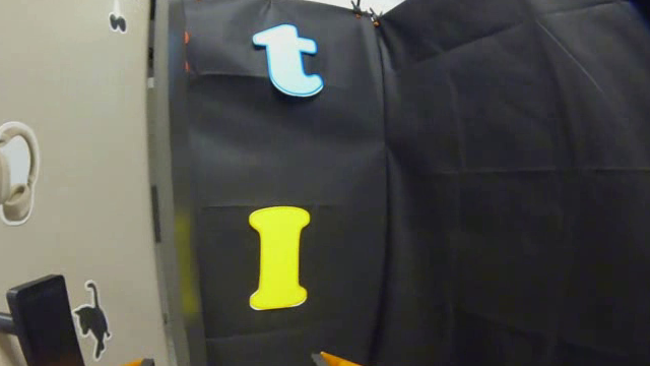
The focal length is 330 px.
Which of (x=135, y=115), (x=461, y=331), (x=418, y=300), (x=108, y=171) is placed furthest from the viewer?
(x=418, y=300)

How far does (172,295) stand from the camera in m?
0.278

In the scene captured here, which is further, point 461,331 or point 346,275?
point 346,275

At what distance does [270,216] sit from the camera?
2.576 ft

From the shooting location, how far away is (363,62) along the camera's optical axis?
1027mm

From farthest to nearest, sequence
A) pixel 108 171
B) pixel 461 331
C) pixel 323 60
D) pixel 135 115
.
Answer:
1. pixel 323 60
2. pixel 461 331
3. pixel 135 115
4. pixel 108 171

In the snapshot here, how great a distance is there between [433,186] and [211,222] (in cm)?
58.5

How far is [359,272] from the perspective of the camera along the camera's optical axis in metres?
0.907

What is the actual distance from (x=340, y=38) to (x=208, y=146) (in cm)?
63.9

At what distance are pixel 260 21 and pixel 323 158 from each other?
529mm

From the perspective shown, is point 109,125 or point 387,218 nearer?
point 109,125

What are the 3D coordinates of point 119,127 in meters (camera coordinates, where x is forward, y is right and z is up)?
(0.222, -0.162, 0.056)

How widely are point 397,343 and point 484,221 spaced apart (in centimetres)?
48.7

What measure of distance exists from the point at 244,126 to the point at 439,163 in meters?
0.522

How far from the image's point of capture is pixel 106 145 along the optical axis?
0.650 feet

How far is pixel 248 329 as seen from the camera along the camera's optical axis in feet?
2.349

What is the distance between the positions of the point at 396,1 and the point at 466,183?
91.6cm

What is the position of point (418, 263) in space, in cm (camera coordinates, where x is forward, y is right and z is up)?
(86.6, 27.6, -24.2)

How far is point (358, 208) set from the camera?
3.036 feet

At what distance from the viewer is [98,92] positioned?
187 millimetres

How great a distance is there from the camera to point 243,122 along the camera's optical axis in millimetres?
803

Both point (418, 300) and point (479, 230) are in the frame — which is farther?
point (418, 300)

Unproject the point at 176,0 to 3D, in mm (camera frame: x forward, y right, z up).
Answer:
(378, -190, 320)
